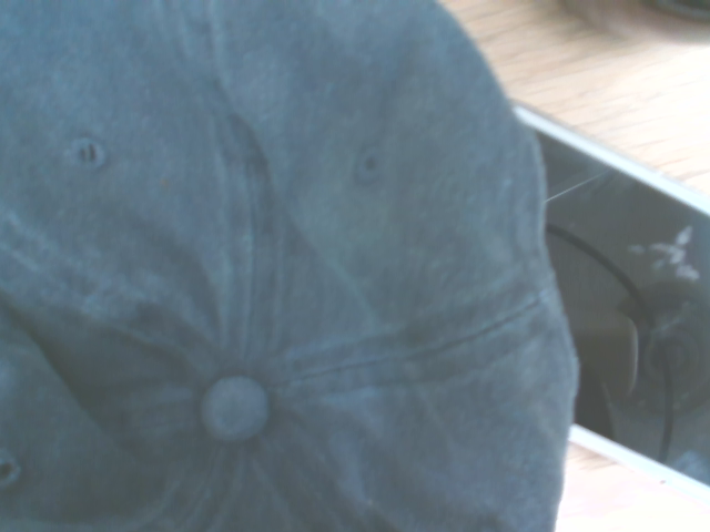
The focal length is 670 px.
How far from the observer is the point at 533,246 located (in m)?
0.139

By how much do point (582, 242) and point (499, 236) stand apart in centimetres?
4.0

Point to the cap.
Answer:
(279, 222)

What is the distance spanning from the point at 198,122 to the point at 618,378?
120mm

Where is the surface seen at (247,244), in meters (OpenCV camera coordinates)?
(-0.025, -0.004, 0.157)

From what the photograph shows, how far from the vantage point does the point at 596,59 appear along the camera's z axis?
171 mm

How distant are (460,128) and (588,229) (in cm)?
5.2

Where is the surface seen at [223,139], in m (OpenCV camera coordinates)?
(-0.030, -0.028, 0.154)

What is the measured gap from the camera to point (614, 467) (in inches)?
6.88

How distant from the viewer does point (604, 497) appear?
0.578ft

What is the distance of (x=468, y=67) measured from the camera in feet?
0.446

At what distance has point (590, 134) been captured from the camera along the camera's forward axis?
6.75 inches

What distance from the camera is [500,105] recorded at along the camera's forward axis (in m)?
0.137

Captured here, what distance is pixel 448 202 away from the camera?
0.138 m
